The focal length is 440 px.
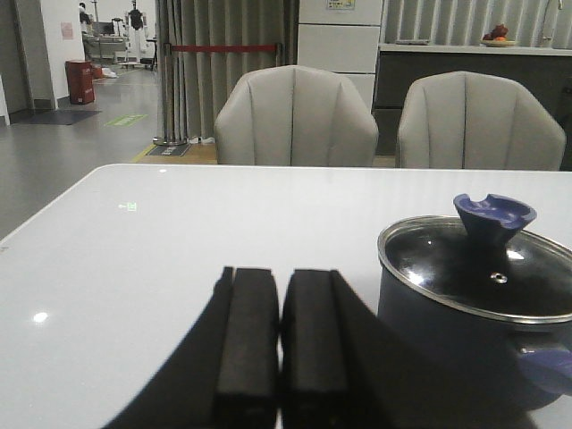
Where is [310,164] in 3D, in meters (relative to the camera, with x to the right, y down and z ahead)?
(0.075, -0.097, 1.383)

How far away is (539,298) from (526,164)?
1119 mm

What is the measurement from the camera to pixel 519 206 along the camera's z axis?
1.196 feet

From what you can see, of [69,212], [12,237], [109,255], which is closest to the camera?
[109,255]

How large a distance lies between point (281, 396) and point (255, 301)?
24mm

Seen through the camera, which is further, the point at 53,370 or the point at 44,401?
the point at 53,370

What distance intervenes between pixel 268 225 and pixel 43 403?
36.4 cm

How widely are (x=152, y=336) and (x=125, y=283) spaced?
0.10 m

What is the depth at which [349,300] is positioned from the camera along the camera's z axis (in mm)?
99

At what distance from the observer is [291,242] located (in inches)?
23.18

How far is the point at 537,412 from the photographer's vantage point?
33.1 centimetres

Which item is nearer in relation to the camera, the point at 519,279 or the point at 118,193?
the point at 519,279

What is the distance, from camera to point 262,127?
1350 millimetres

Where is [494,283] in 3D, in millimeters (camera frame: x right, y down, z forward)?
(152, 65, 324)

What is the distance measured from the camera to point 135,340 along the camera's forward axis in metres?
0.40

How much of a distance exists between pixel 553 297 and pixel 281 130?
3.640 feet

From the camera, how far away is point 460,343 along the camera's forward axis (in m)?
0.31

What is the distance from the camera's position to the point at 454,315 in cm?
30.7

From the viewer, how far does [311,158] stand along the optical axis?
137.8cm

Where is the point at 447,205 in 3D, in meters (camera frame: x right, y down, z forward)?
(0.268, 0.017, 0.734)

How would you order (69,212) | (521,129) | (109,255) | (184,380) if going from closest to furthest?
(184,380), (109,255), (69,212), (521,129)

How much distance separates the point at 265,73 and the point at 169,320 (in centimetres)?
105.8

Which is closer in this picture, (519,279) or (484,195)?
(519,279)
